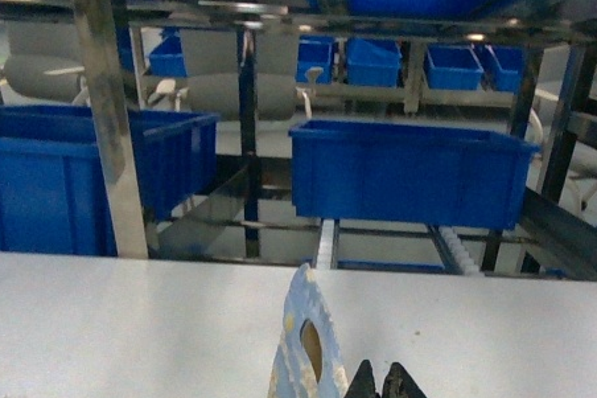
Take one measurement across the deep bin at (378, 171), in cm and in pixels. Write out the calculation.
True size ≈ 43.7 cm
Edge pixels: (294, 166), (524, 181)
Apparent size = √((524 - 294)² + (181 - 166)²) = 230 px
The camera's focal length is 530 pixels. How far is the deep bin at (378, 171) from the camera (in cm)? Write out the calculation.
Depth = focal length · true size / apparent size = 530 · 43.7 / 230 = 100.7 cm
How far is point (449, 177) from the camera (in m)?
1.001
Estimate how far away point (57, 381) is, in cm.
46.7
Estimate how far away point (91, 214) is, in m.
0.692
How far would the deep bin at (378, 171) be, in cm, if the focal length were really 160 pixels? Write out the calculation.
Depth = focal length · true size / apparent size = 160 · 43.7 / 230 = 30.4 cm
